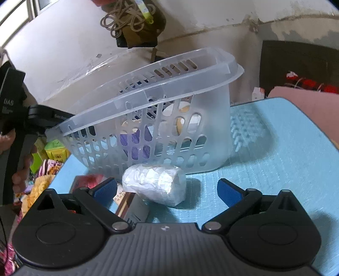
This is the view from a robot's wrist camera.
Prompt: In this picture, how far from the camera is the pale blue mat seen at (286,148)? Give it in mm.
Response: About 169 mm.

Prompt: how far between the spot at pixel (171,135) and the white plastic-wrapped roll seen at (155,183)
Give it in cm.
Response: My estimate is 5.1 cm.

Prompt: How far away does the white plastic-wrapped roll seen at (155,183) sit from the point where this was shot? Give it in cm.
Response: I'd estimate 15.4 cm.

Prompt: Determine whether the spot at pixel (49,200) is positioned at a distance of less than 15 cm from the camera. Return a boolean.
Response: true

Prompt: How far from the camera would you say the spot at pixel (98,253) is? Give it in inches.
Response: Depth: 1.5 in.

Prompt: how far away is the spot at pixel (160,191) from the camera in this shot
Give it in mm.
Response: 148 mm, roughly.

